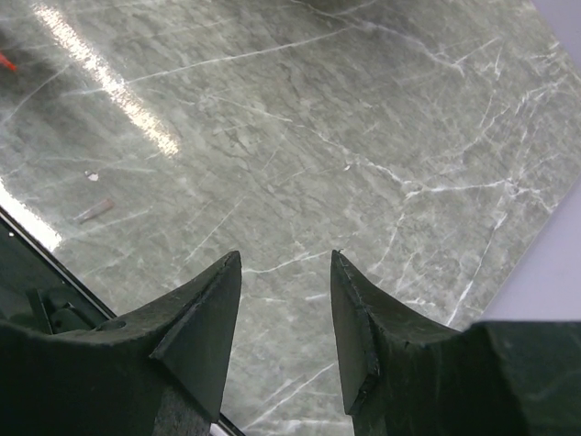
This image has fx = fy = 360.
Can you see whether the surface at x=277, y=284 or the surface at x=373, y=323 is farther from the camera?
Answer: the surface at x=277, y=284
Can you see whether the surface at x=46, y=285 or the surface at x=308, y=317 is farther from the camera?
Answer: the surface at x=308, y=317
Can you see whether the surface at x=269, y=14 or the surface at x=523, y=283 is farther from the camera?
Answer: the surface at x=523, y=283
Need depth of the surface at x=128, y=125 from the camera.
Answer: 13.9 inches
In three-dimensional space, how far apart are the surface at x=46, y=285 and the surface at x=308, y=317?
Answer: 9.9 inches
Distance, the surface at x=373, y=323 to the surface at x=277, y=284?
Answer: 12.2 inches
